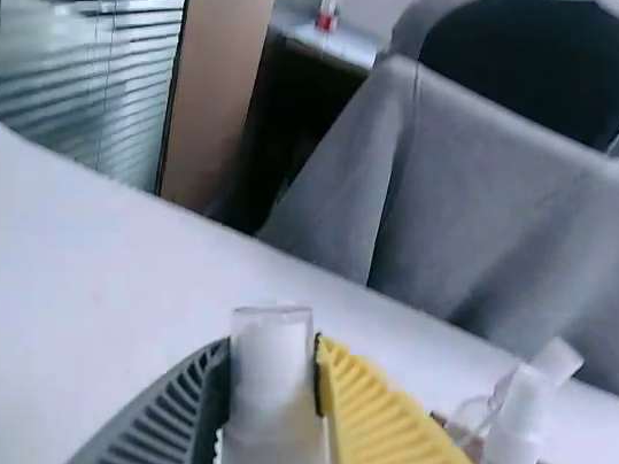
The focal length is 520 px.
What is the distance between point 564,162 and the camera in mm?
423

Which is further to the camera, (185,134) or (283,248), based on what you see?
(185,134)

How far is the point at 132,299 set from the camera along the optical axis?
41.3 centimetres

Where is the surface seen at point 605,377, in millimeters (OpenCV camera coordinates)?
(274, 135, 485)

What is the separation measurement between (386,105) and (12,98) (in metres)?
0.474

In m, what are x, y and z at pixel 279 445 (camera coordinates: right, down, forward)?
(-0.007, 0.048, 0.116)

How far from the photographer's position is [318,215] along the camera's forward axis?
514mm

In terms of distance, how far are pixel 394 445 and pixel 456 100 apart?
0.409m

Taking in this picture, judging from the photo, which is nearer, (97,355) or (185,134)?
(97,355)

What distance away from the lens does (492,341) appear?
0.498 m

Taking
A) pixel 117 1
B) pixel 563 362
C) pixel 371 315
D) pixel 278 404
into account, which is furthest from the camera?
pixel 117 1

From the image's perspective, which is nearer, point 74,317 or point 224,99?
point 74,317

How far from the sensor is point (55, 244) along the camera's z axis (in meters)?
0.441

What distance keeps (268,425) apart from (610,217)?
1.309 feet

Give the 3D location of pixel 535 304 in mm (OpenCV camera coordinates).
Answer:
(202, 65, 468)

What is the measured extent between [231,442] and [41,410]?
0.247m

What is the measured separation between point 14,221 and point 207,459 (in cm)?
43.2

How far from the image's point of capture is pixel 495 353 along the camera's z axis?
19.47 inches

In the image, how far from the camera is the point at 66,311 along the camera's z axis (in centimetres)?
38.1

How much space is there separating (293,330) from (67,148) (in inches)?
29.43

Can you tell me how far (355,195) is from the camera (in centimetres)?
49.1

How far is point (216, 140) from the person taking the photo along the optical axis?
111.8 centimetres

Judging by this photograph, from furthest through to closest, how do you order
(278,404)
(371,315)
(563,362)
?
(371,315) > (563,362) > (278,404)
